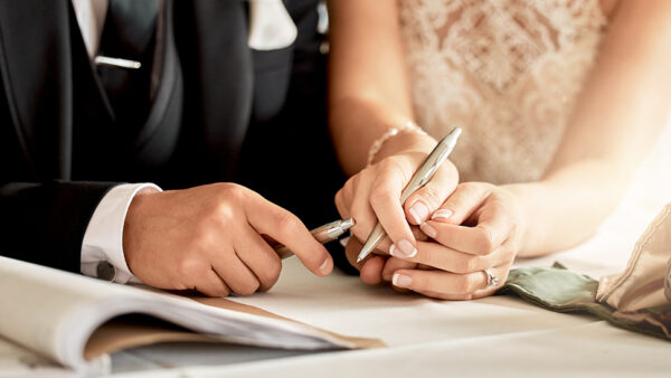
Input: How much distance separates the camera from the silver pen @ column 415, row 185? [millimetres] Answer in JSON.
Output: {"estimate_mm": 824}
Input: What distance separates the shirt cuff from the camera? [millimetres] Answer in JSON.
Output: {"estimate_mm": 821}
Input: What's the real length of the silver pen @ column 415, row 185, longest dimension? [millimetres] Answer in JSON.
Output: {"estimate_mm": 130}
